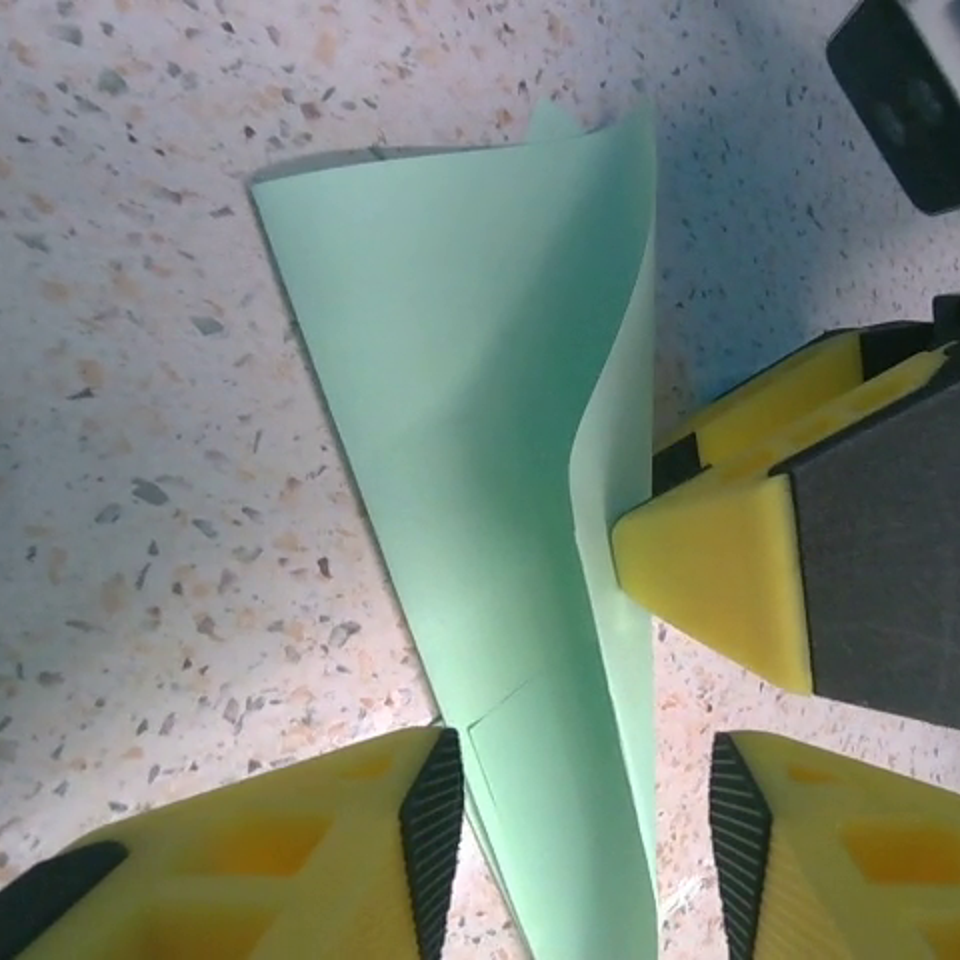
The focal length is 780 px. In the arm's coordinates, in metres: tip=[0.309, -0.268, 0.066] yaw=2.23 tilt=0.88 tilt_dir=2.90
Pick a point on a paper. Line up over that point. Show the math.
Paper: pixel (479, 401)
Where the gripper would land: (364, 682)
Error right in the picture: about 0.023 m
Error up in the picture: about 0.051 m
Picture right, in the arm's axes = (cos(yaw), sin(yaw)) = (cos(2.23), sin(2.23)) = (-0.612, 0.790)
Picture up, in the arm's axes = (-sin(yaw), cos(yaw)) = (-0.790, -0.612)
Move = error right * picture right + error up * picture up = 0.023 * (-0.612, 0.790) + 0.051 * (-0.790, -0.612) = (-0.054, -0.013) m
Target = tip + move = (0.309, -0.268) + (-0.054, -0.013) = (0.255, -0.281) m
Distance to move = sqrt((-0.054)^2 + (-0.013)^2) = 0.056 m
Lined up before the move (within 0.02 m)? 0.056 >= 0.02, so no
